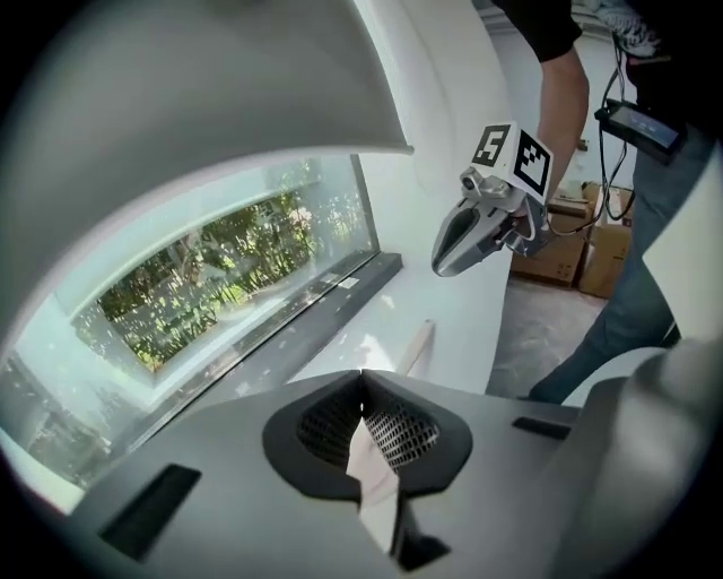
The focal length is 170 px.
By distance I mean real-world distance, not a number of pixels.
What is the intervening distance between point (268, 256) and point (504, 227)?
447 mm

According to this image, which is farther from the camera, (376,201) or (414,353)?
(376,201)

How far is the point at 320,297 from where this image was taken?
40.1 centimetres

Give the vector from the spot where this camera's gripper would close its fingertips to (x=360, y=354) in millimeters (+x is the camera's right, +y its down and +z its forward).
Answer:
(-11, 70, 195)

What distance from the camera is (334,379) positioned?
0.09 meters

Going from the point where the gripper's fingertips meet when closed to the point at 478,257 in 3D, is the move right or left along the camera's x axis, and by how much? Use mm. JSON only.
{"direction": "right", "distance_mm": 129}

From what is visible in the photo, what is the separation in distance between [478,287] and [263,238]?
52.8cm

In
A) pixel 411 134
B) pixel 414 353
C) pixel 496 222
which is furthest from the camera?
pixel 411 134

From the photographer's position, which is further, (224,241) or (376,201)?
(376,201)

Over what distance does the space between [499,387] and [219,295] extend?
0.99 meters

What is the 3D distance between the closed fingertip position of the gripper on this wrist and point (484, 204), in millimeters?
214

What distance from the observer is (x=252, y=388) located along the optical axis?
0.758 feet

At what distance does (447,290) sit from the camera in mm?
393

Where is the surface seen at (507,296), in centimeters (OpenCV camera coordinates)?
(93.2, 5.5, 90.1)

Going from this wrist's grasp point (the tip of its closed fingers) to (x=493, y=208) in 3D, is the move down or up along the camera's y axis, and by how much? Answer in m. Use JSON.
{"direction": "up", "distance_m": 0.143}

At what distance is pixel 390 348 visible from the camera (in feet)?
0.98

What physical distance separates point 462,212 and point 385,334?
0.820 ft

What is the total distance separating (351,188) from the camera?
46.2cm

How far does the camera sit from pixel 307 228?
1.424 ft

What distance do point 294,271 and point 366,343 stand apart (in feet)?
0.88

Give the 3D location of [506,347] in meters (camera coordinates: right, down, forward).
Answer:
(0.703, 0.290, 0.662)

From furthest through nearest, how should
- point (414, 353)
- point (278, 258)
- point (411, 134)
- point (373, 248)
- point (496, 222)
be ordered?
point (373, 248) > point (278, 258) > point (411, 134) > point (414, 353) > point (496, 222)

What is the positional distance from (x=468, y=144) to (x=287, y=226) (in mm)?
445

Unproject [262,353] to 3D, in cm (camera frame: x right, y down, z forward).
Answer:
(-19.1, 12.5, 29.0)

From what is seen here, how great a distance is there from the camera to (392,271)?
48.4cm

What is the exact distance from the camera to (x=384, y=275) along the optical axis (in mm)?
457
